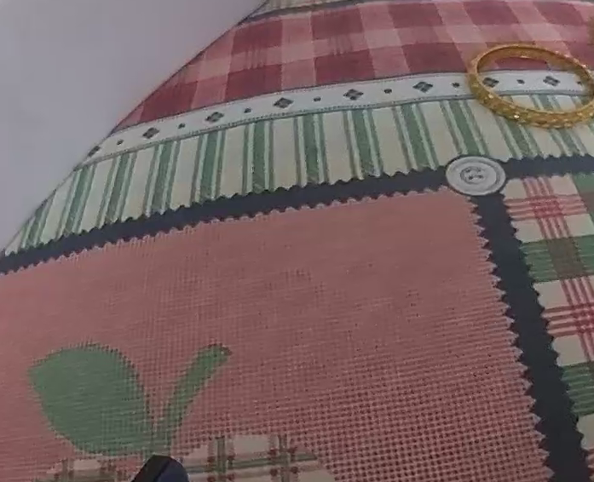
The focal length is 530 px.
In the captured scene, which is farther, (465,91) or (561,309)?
(465,91)

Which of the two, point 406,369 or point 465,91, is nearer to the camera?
point 406,369

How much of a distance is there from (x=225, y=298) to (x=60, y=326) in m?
0.069

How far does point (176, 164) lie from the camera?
23.2cm

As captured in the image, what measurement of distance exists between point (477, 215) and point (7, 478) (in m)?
0.198

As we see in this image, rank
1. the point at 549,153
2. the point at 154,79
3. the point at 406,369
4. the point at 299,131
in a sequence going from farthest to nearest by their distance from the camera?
the point at 154,79
the point at 299,131
the point at 549,153
the point at 406,369

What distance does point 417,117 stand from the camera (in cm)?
22.7

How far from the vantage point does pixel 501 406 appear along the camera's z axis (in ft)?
0.458

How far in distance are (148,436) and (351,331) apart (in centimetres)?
7.4

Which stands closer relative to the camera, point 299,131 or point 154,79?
point 299,131

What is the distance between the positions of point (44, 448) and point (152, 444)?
44 mm

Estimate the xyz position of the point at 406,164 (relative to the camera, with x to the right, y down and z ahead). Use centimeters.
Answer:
(4.4, -3.1, 20.8)

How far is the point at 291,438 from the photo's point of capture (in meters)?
0.146

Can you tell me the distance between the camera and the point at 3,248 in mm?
224

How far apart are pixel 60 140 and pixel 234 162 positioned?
0.299 feet

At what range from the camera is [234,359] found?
0.545ft

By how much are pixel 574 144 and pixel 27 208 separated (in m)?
0.252

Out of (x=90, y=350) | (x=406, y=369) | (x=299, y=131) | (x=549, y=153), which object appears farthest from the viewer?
(x=299, y=131)

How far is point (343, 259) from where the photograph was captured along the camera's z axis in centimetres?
18.3

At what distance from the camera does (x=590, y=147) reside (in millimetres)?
202

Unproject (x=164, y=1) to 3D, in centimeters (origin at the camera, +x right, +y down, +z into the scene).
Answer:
(-7.5, -12.9, 25.7)

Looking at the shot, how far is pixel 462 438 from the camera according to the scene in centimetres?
13.6

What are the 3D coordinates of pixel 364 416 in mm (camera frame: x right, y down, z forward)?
(19, 51, 146)
